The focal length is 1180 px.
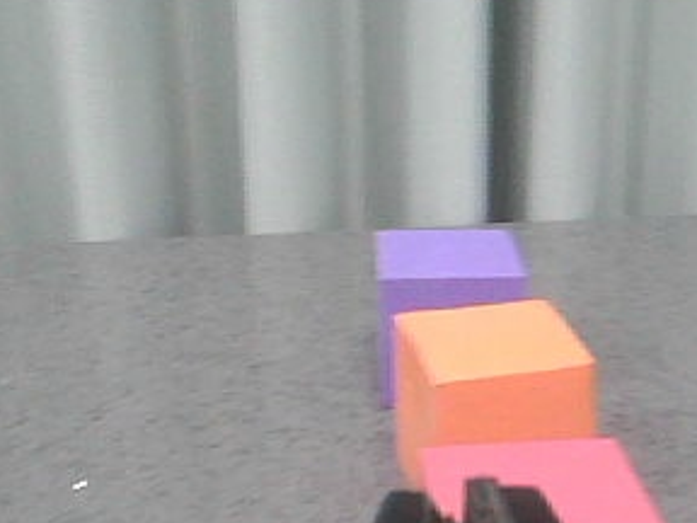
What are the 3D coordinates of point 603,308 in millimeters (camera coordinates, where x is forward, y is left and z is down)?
(592, -129, 24)

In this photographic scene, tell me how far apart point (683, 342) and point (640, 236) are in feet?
0.501

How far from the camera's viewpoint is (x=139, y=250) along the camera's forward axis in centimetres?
69.0

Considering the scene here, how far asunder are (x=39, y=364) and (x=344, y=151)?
25.1 cm

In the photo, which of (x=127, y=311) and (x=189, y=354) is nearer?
(x=189, y=354)

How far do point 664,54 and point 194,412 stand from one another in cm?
40.0

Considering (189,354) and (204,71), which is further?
(204,71)

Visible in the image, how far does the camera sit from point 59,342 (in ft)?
1.877

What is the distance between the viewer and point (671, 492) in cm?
43.0

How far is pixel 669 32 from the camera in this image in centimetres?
72.9

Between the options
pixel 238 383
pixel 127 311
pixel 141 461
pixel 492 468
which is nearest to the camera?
pixel 492 468

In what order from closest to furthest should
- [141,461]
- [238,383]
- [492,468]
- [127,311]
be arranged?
[492,468]
[141,461]
[238,383]
[127,311]

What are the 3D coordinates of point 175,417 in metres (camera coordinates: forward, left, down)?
(0.499, 0.071, 0.065)

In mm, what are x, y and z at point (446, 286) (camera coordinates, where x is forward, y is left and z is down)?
(481, -40, 10)

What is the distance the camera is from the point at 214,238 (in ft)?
2.315

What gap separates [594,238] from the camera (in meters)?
0.692

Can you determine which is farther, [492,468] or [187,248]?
[187,248]

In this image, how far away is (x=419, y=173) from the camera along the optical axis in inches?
28.74

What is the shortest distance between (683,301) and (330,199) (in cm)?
23.0

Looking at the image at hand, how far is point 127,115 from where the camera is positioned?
0.694 metres

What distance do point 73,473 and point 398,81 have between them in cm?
34.3

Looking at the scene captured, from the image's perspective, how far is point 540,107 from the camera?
718mm
